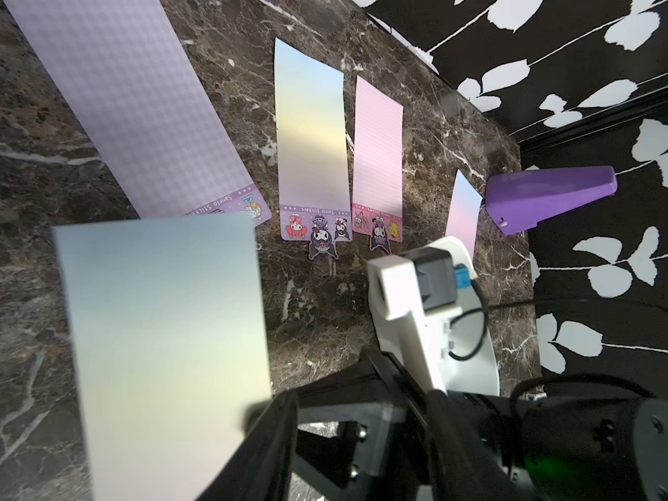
**Along the tool's pointing axis, how far past the tip is the sheet at (108, 47)?**
19.0 cm

**Tell me the sideways distance I'd have to cover to line up with the sheet at (108, 47).**
18.7 cm left

**wrist view, how much up or down to line the jaws with the sheet at (108, 47)?**
11.6 cm up

